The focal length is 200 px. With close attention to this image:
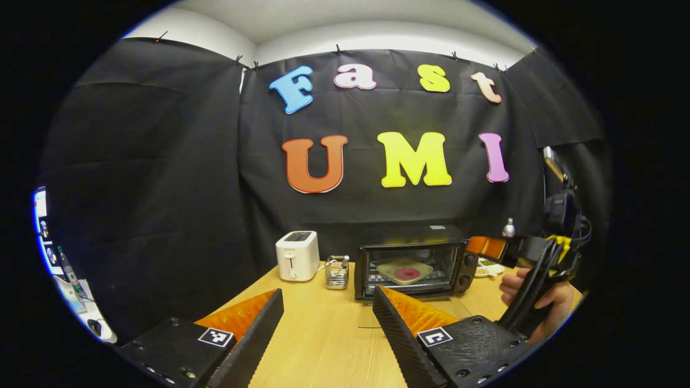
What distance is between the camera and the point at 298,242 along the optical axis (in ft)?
1.905

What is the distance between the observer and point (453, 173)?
31.38 inches

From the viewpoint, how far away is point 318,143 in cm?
88.0

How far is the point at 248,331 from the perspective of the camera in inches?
2.63

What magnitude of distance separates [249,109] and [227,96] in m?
0.155

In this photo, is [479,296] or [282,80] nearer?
[479,296]

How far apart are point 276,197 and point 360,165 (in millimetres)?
422

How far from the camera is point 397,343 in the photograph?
0.076 metres

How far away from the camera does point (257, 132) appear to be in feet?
2.818

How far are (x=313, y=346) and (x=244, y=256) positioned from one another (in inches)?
26.55

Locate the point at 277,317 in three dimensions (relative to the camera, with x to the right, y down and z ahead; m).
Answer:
(-0.049, 0.104, 0.111)

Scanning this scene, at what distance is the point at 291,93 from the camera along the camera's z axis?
901 millimetres

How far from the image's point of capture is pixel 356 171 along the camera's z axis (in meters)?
0.854

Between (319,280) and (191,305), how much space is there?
1.981 feet

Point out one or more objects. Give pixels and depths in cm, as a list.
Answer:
- black electric oven [412, 261]: 56.7 cm

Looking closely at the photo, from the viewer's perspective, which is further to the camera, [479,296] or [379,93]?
[379,93]

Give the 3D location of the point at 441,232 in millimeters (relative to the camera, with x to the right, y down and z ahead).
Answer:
(290, 125, 519)
